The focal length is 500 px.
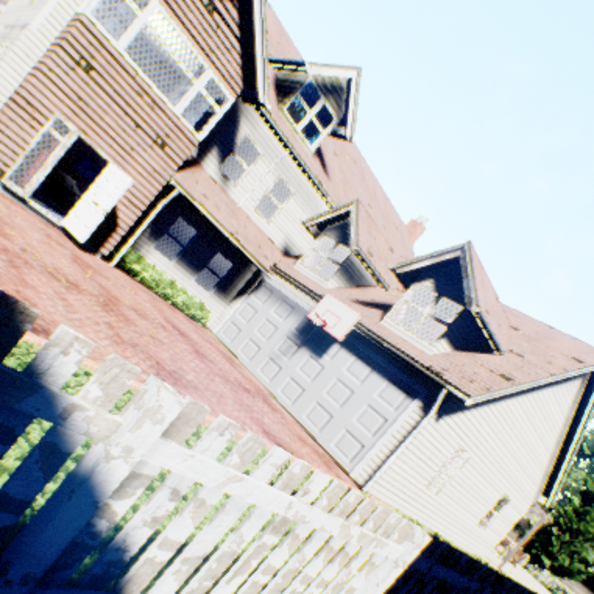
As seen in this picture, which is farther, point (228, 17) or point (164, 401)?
point (228, 17)

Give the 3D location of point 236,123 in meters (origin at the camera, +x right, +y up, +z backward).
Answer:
(-2.03, 5.60, -17.43)

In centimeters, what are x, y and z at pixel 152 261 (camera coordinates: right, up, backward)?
(-503, 118, -1750)

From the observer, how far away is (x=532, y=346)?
15528 millimetres

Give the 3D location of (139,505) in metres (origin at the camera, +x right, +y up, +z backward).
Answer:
(-1.29, -1.70, -3.84)

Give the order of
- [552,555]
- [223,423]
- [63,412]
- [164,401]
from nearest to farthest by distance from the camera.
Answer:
1. [63,412]
2. [164,401]
3. [223,423]
4. [552,555]

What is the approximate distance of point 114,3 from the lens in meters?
13.8

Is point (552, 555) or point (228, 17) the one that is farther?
point (552, 555)

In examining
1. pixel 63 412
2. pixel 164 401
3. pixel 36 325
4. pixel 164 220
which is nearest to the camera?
pixel 63 412

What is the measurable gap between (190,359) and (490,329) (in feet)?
26.1

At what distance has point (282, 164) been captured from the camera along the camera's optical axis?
62.2 feet

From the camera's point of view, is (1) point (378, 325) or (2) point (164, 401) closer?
(2) point (164, 401)

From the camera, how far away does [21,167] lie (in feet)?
45.1

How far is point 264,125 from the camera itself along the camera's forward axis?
1800 cm

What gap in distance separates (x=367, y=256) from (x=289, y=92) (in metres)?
6.40

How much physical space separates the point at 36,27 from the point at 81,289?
26.0ft

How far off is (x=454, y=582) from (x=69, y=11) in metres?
15.6

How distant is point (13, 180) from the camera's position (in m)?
15.0

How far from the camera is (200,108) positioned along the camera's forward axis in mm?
15903

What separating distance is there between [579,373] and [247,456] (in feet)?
50.7

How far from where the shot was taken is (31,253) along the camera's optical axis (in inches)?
383

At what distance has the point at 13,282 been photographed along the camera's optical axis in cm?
727

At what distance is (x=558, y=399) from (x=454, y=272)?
572 cm
